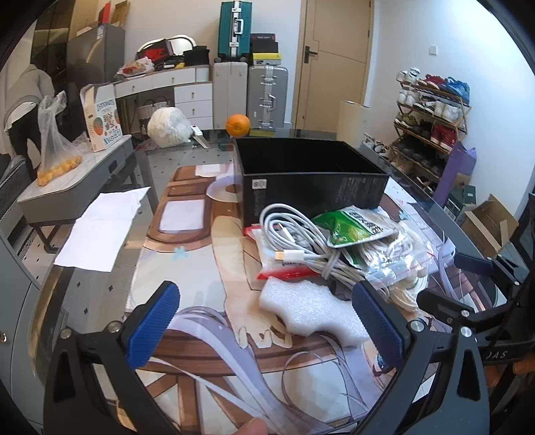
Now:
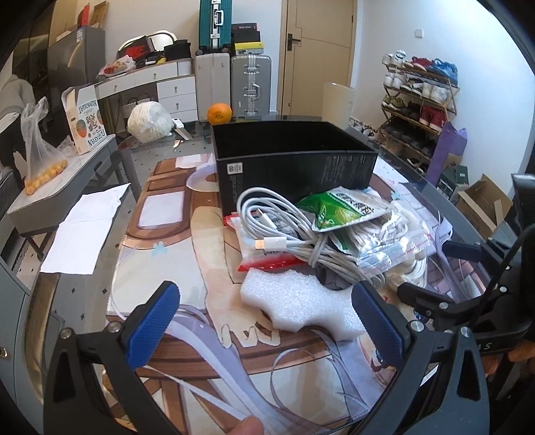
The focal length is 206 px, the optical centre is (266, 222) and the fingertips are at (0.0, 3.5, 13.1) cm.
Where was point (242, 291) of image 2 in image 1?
[261, 297]
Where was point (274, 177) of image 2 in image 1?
[293, 193]
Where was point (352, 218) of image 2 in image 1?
[363, 236]
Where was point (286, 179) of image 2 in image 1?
[304, 196]
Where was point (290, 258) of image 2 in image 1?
[305, 269]
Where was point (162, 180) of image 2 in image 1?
[182, 187]
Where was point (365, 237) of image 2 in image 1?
[374, 254]
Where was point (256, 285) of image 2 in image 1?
[275, 293]
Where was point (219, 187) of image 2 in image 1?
[239, 199]
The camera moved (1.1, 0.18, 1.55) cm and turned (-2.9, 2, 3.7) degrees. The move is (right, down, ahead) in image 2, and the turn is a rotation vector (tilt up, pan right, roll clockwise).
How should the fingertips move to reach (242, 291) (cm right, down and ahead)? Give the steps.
Match in image 1: (261, 297)
Lens distortion: too large to triangulate
Estimated depth ≈ 13.5 cm
Right of the camera ≈ -1.7 cm
Down from the camera ≈ 4.7 cm
From the fingertips = (right, down, depth) - fingertips = (-1.7, 4.7, 13.5) - (0.0, 3.5, 13.1) = (-1.7, 1.2, 0.4) cm
If I closed now, would that point be between the fingertips? maybe
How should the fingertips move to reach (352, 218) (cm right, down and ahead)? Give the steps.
Match in image 1: (363, 236)
Lens distortion: small
Without the rotation = (363, 236) rotated by (2.9, -2, -3.7) degrees = (355, 219)
Disparity in x = 355 - 352 = 3 px, too small to triangulate
Estimated depth ≈ 14.6 cm
Right of the camera ≈ 6.5 cm
Down from the camera ≈ -0.3 cm
From the fingertips = (right, down, depth) - fingertips = (6.5, -0.3, 14.6) - (0.0, 3.5, 13.1) = (6.5, -3.8, 1.5) cm
If I closed now, would that point be between the fingertips? no
